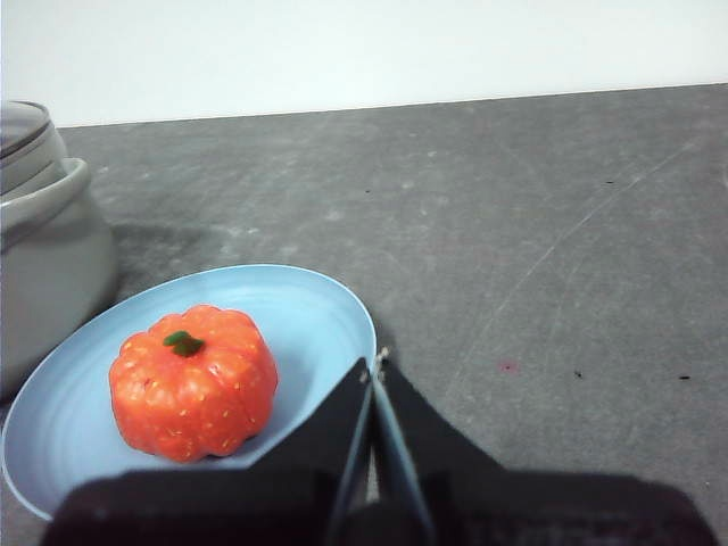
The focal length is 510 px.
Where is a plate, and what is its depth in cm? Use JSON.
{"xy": [307, 307], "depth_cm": 34.7}
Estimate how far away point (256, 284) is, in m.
0.365
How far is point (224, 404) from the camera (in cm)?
23.6
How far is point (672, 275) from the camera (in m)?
0.339
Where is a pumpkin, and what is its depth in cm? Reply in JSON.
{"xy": [193, 381], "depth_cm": 23.5}
